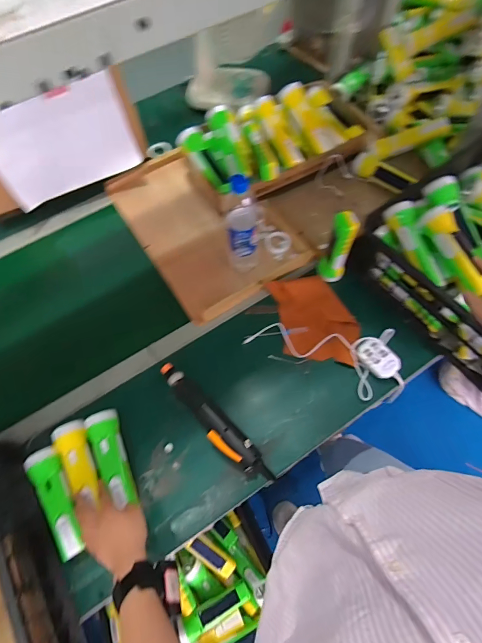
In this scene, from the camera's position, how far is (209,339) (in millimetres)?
699

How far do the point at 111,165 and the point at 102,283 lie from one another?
30.8 cm

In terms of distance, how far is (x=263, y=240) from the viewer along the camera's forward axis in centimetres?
81.0

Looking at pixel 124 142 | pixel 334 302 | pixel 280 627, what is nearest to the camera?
pixel 280 627

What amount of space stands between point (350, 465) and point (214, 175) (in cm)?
69.6

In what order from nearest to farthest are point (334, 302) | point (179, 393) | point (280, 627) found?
point (280, 627) → point (179, 393) → point (334, 302)

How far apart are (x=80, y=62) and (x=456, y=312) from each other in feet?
2.033

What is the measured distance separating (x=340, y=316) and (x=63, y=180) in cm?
71.9

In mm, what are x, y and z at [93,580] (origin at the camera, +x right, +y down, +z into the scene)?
(-233, 409, 560)

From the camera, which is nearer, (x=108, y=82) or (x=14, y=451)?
(x=14, y=451)

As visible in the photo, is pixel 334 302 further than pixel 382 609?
Yes

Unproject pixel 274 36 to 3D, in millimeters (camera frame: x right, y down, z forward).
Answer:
(105, -882, 1096)

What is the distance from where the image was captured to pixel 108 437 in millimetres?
608

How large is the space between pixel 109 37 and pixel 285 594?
555 mm

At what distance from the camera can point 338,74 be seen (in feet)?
3.298

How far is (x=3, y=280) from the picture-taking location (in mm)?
861

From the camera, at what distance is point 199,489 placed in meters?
0.606

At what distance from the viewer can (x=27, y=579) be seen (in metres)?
0.495

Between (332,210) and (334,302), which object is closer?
(334,302)

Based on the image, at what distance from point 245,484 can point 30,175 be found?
2.646 feet

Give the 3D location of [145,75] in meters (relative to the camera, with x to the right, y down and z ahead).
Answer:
(-0.286, -0.736, 1.061)

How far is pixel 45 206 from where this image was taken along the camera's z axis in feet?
2.857

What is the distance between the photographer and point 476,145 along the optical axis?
770mm
